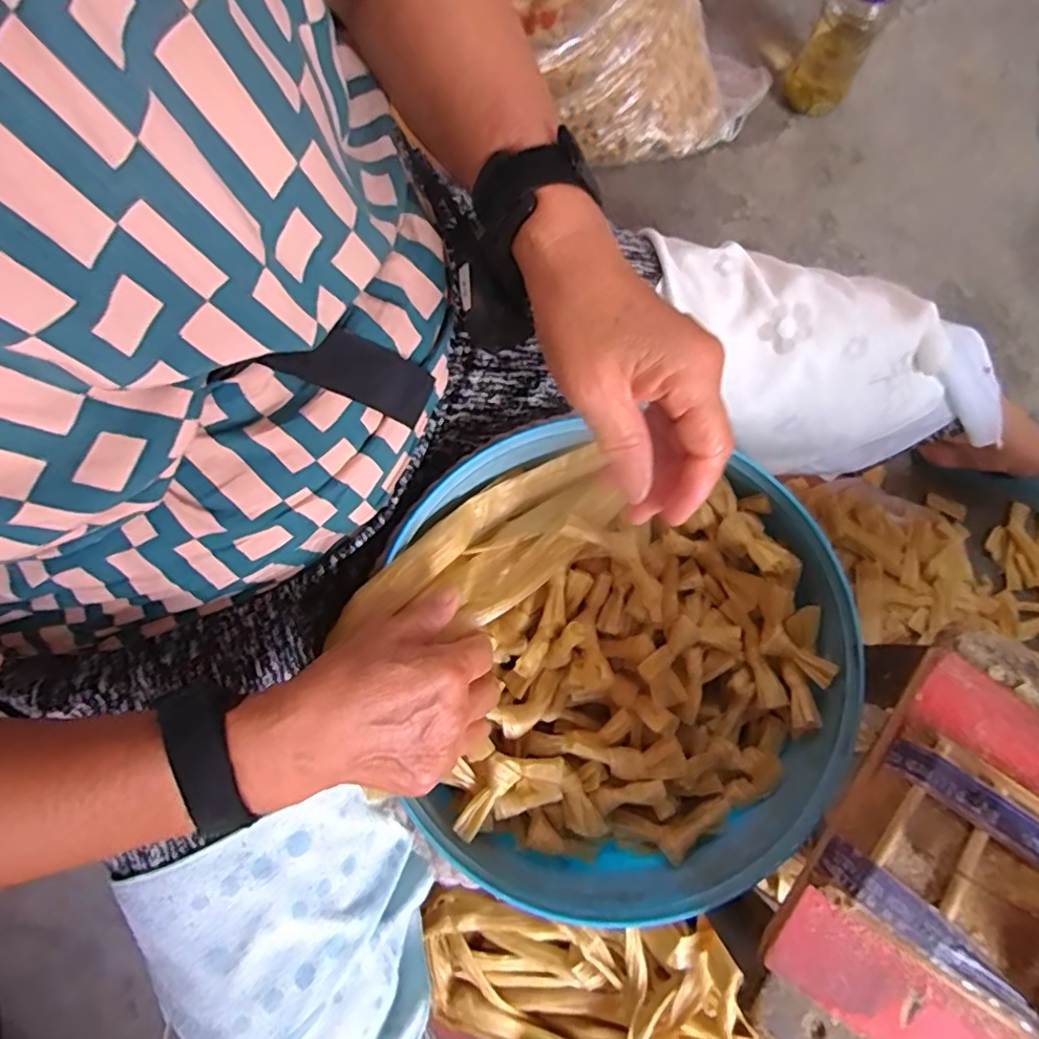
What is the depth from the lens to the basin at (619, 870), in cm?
40.9
